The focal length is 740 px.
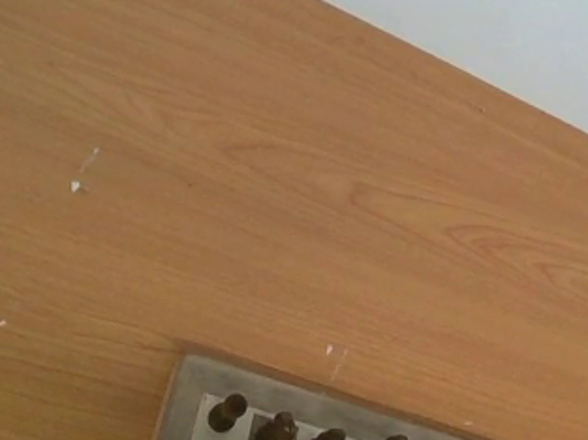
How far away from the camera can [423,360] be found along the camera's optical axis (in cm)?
54.6

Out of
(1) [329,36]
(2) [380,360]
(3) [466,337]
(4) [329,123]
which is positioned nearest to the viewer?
(2) [380,360]

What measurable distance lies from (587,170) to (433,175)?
19.9cm

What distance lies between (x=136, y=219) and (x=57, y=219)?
0.051m

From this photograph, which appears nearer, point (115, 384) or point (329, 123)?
point (115, 384)

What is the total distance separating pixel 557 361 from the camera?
0.594 m

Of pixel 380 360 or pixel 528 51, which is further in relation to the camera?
pixel 528 51

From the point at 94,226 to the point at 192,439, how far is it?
0.522ft

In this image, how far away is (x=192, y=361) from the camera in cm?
45.3

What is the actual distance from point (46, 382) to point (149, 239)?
0.119 m

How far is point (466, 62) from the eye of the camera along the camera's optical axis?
724 millimetres

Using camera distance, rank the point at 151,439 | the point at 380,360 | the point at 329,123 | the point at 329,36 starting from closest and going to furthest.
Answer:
the point at 151,439, the point at 380,360, the point at 329,123, the point at 329,36

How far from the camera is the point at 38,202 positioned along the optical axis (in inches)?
19.48

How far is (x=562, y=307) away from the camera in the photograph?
24.72 inches

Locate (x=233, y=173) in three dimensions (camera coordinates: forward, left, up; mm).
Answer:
(564, 44, 34)

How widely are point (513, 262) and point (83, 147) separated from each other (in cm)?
36.3

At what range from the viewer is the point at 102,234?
1.641 feet

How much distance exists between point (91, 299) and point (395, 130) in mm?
310

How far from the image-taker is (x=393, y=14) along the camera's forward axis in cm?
69.7

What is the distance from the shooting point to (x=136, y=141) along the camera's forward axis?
1.790ft

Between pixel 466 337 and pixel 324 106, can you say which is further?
pixel 324 106

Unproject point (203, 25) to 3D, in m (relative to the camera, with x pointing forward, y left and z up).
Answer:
(0.627, 0.073, 0.159)

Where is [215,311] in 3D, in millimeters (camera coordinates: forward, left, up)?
(502, 53, -62)
